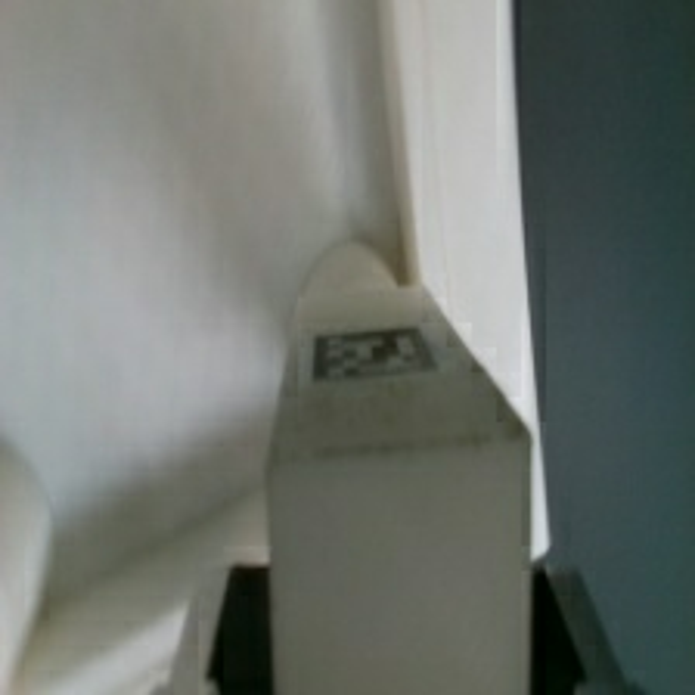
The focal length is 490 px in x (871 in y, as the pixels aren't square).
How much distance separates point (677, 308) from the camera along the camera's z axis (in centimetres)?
16.9

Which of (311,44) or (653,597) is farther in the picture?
(653,597)

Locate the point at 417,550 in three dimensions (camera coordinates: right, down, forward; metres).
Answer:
(0.008, 0.015, 0.062)

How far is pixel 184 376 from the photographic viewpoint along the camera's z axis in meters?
0.151

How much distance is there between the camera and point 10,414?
0.481 feet

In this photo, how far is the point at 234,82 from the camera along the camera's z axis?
5.39 inches

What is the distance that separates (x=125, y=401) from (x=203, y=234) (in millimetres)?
38

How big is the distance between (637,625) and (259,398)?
15.5 centimetres

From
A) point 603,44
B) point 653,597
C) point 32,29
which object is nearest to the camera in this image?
point 32,29

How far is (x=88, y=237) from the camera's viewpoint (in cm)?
14.0

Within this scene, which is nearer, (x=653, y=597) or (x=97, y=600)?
(x=97, y=600)

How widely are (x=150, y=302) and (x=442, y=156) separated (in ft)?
0.288

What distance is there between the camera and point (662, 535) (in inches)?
7.31

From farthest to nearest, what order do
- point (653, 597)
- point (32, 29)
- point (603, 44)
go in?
point (653, 597) → point (603, 44) → point (32, 29)

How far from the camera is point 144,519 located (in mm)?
158

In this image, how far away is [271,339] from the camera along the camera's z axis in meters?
0.152

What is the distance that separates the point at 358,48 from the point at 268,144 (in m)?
0.030

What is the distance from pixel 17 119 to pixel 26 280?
0.025m

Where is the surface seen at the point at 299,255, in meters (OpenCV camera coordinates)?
(-0.016, -0.015, 0.148)

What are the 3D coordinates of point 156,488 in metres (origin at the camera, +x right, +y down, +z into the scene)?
(-0.062, 0.026, 0.157)

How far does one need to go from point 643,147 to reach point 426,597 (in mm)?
137

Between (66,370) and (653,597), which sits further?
(653,597)

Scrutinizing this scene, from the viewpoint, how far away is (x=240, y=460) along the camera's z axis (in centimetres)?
15.8
